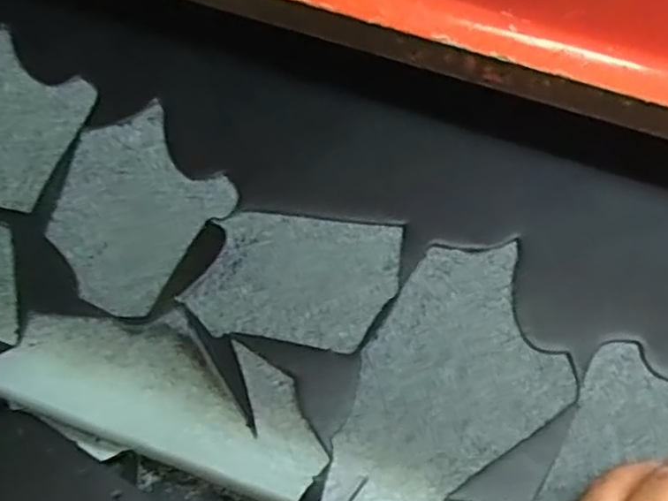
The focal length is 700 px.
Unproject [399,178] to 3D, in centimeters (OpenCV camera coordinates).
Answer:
(3.9, -4.3, 41.2)

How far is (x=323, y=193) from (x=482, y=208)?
0.093 meters

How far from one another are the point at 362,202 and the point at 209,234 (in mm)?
88

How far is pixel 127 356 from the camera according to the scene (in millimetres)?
356

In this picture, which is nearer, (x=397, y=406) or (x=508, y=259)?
(x=397, y=406)

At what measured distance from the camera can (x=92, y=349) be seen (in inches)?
14.06

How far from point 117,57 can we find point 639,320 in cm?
35.2

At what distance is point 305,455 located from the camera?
0.332 metres

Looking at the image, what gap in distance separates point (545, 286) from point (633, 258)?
5.5 cm

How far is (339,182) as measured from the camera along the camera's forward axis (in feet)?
1.344

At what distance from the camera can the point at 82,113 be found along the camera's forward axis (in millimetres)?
435

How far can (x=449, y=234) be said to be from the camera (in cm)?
39.4

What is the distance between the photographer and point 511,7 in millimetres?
368

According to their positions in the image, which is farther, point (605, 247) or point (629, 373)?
point (605, 247)

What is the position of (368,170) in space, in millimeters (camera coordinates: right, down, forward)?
(20, -48, 413)

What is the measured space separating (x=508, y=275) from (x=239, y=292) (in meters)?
0.147

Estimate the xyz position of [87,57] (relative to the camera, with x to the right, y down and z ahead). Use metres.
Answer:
(-0.157, -0.122, 0.452)

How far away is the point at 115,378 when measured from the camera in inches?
13.80

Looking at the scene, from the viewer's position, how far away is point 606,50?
1.188 feet

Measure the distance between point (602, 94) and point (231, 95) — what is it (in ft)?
0.719

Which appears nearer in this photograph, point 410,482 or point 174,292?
point 410,482
